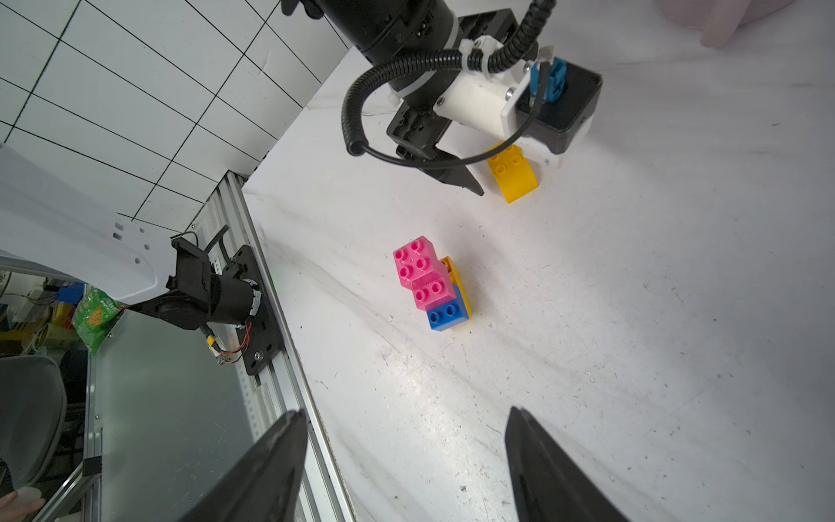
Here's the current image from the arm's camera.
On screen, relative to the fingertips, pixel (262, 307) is higher.
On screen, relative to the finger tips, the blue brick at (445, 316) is higher.
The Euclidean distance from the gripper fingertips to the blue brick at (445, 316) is 171 millimeters.
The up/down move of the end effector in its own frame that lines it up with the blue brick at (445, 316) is 71 millimeters down.
